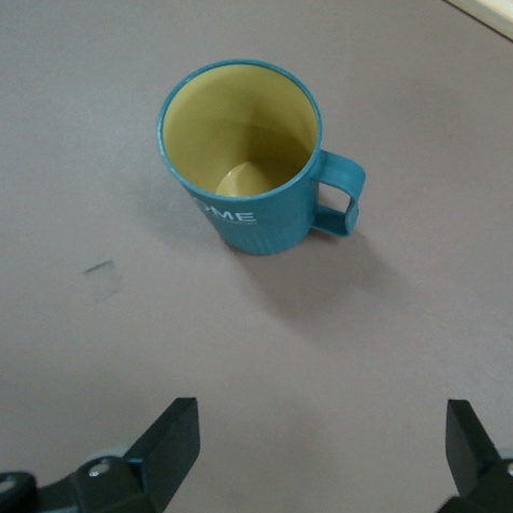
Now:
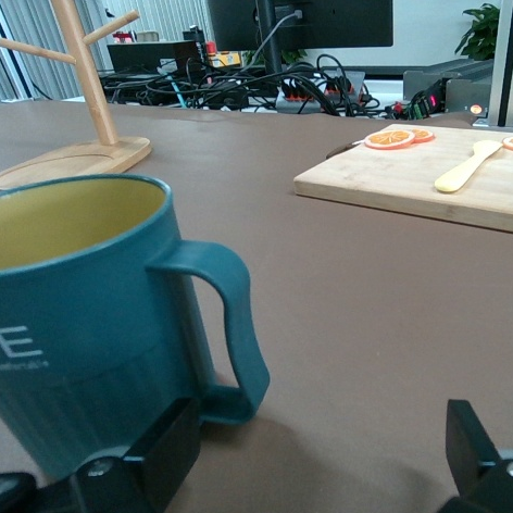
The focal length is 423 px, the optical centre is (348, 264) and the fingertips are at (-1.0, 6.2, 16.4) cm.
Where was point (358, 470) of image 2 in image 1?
[402, 268]
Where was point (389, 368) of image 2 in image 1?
[431, 204]
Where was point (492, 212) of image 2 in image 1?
out of view
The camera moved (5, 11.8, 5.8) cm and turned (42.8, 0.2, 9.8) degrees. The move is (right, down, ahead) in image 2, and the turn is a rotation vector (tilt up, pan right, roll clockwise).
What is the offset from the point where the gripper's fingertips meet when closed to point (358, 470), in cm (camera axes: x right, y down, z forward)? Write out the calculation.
Match in image 1: (402, 268)
Lens distortion: small
Without the rotation = (402, 268) rotated by (-42.8, -0.2, -9.8) degrees = (454, 645)
Shift in y = 645 - 470 = 175 px
Pixels from centre = 645 - 264 = 381 px
Depth = (focal length · move down - pixels from centre · move ahead) / shift = (423 · 11.8 - 381 · 5.8) / 175 = (4991.4 - 2209.8) / 175 = 2781.6 / 175 = 15.9 cm
Right of the camera = (x - centre x) · depth / focal length = (358 - 348) · 15.9 / 423 = 0.4 cm
Down from the camera = (y - centre y) · depth / focal length = (470 - 264) · 15.9 / 423 = 7.7 cm
Offset = (right, down, depth) - fingertips = (0.4, 7.7, 15.9) - (-1.0, 6.2, 16.4) = (1.4, 1.5, -0.5) cm
Between the fingers? maybe
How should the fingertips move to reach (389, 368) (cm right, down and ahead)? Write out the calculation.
Match in image 1: (431, 204)
Lens distortion: small
Without the rotation = (431, 204) rotated by (-42.8, -0.2, -9.8) degrees = (463, 537)
Shift in y = 537 - 368 = 169 px
Pixels from centre = 537 - 264 = 273 px
Depth = (focal length · move down - pixels from centre · move ahead) / shift = (423 · 11.8 - 273 · 5.8) / 169 = (4991.4 - 1583.4) / 169 = 3408 / 169 = 20.2 cm
Right of the camera = (x - centre x) · depth / focal length = (389 - 348) · 20.2 / 423 = 2.0 cm
Down from the camera = (y - centre y) · depth / focal length = (368 - 264) · 20.2 / 423 = 5.0 cm
Offset = (right, down, depth) - fingertips = (2.0, 5.0, 20.2) - (-1.0, 6.2, 16.4) = (3.0, -1.2, 3.8) cm
Between the fingers? no
